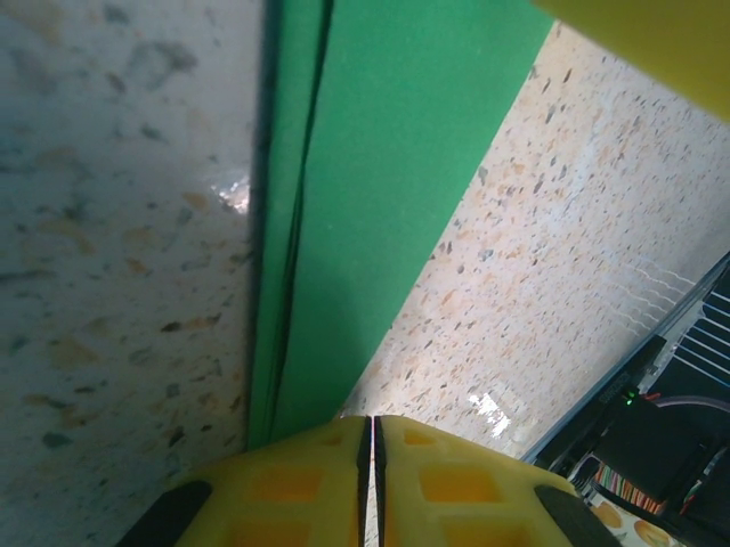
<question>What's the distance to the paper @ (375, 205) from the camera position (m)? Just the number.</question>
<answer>0.063</answer>
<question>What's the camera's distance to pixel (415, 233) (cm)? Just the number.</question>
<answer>7.2</answer>
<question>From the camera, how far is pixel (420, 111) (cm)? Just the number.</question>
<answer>5.9</answer>
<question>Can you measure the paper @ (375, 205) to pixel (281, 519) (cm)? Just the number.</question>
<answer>4.3</answer>
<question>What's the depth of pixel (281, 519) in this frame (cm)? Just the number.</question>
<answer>5.6</answer>
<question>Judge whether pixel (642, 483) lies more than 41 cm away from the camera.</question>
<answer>No.</answer>
